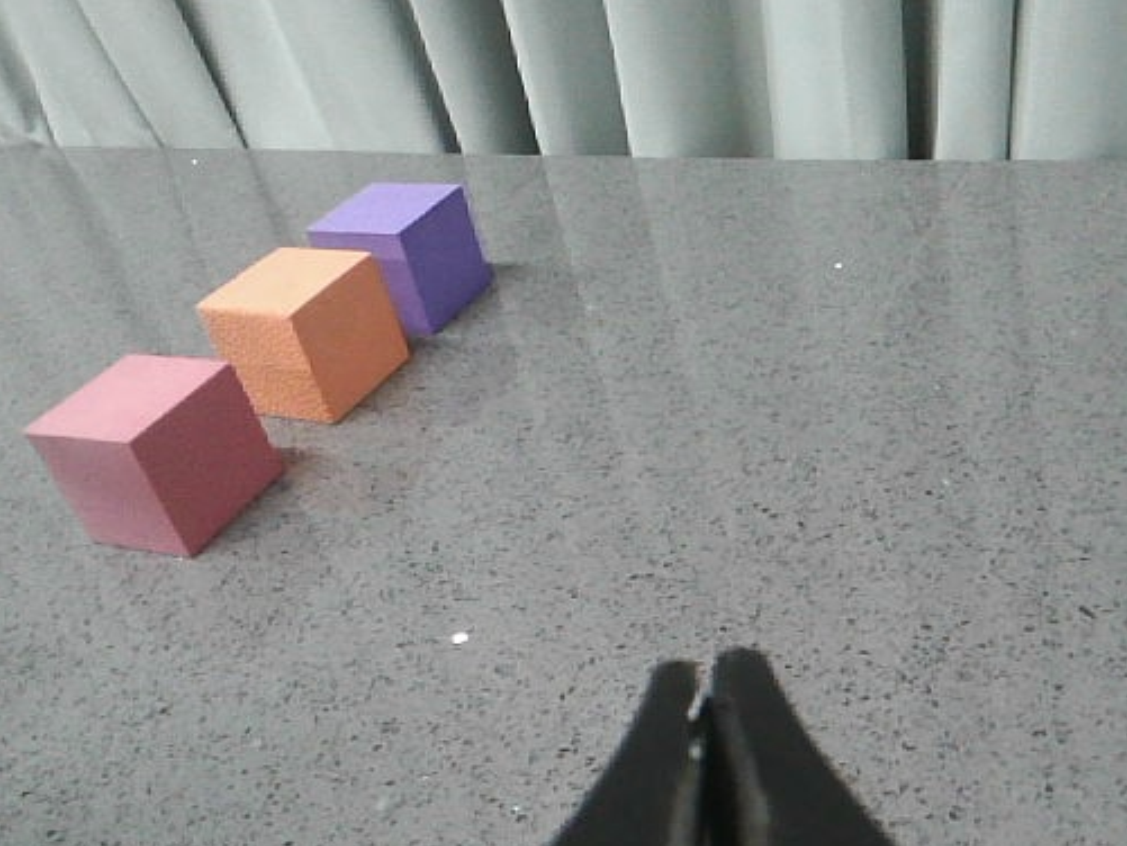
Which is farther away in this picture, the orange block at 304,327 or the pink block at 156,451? orange block
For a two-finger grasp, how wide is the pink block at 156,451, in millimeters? 81
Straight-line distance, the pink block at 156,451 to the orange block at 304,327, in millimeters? 93
